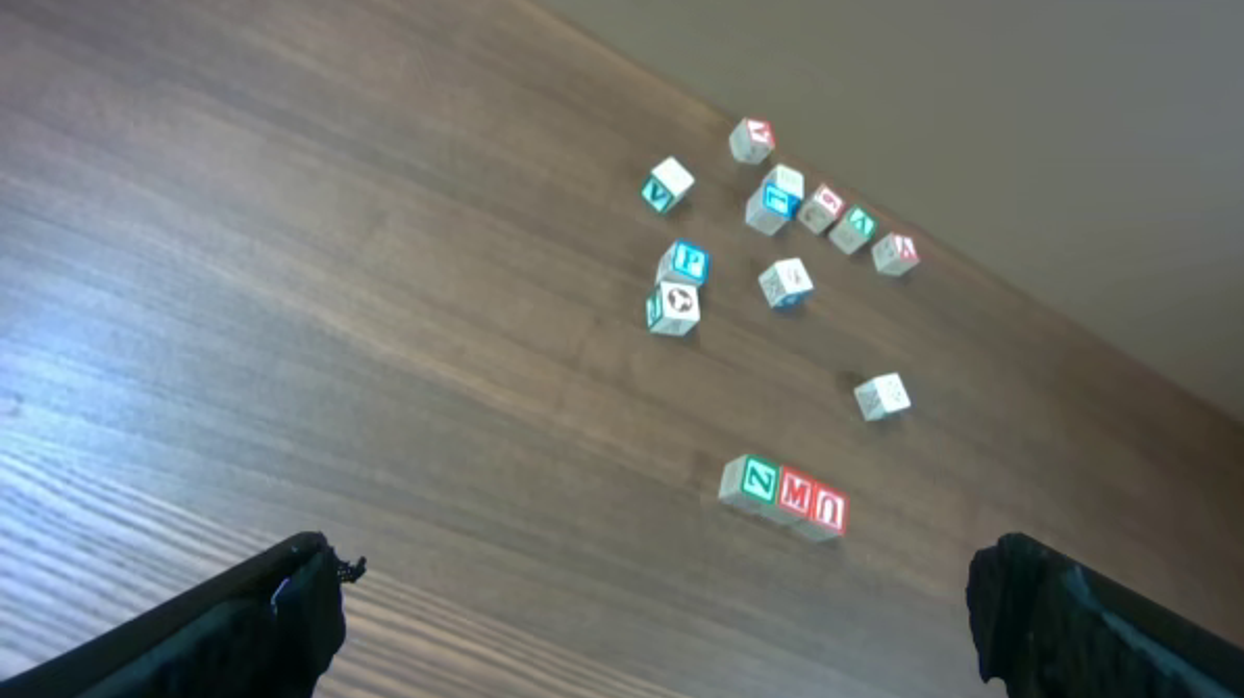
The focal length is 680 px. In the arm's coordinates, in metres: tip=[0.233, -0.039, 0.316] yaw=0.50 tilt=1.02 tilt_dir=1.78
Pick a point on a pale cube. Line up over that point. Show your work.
Pale cube: at (674, 298)
Where the gripper would land: (394, 660)
Gap right in the picture ≈ 0.150 m
Gap up in the picture ≈ 0.249 m
Picture right, in the arm's axes = (cos(yaw), sin(yaw)) = (cos(0.50), sin(0.50)) = (0.878, 0.479)
Picture up, in the arm's axes = (-sin(yaw), cos(yaw)) = (-0.479, 0.878)
Move = gap right · picture right + gap up · picture up = 0.150 · (0.878, 0.479) + 0.249 · (-0.479, 0.878) = (0.012, 0.290) m
Target = tip + move = (0.233, -0.039) + (0.012, 0.290) = (0.245, 0.251) m
Length of the move = √(0.012² + 0.290²) = 0.290 m
Lined up to begin with (within 0.02 m)? 0.290 ≥ 0.02, so no
